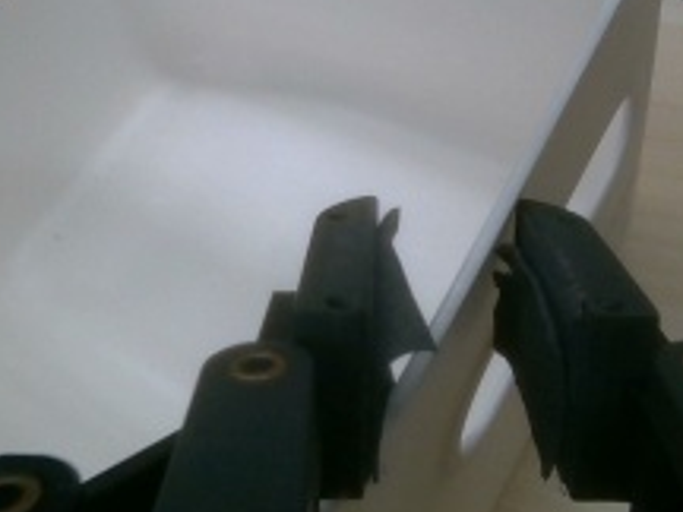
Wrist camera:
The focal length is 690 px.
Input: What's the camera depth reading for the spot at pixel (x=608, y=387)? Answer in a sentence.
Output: It's 7 cm away.
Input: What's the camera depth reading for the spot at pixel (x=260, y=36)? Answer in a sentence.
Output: It's 30 cm away.
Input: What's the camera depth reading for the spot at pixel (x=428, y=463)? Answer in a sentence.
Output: It's 10 cm away.
